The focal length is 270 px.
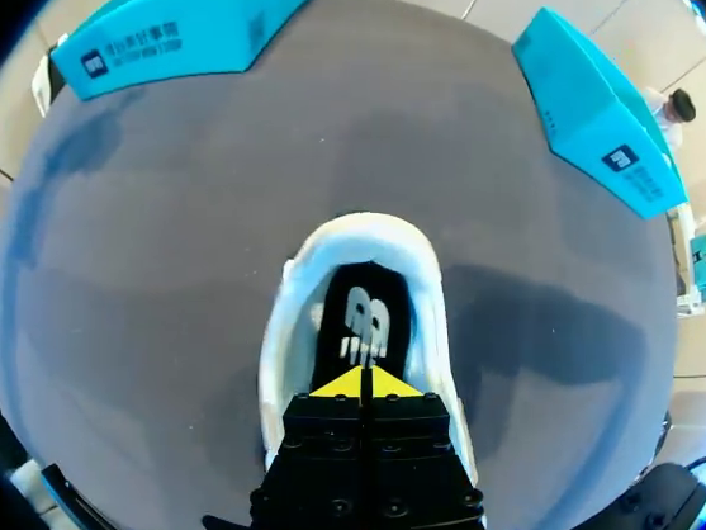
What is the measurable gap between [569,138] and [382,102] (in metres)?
0.26

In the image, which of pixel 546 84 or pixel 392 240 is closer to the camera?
pixel 392 240

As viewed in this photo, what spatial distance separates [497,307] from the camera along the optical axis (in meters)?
0.21

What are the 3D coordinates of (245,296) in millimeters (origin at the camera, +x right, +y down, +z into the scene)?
(-82, 23, 191)

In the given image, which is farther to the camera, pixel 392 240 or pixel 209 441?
pixel 209 441

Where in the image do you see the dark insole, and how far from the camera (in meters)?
[363, 315], 0.114 meters

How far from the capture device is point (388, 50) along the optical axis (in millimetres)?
268

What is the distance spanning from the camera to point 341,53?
0.839 feet

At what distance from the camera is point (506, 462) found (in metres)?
0.18

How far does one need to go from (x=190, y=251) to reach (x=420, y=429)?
0.676ft

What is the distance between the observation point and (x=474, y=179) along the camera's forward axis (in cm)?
23.8

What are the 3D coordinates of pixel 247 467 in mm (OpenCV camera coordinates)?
(-90, 165, 161)

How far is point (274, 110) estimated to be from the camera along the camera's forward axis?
22.6 cm

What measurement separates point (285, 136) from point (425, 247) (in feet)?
0.63

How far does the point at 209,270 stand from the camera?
0.19 m

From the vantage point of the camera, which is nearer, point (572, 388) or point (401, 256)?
point (401, 256)

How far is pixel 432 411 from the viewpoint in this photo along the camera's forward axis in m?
0.07

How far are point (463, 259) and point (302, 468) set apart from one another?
20.6cm
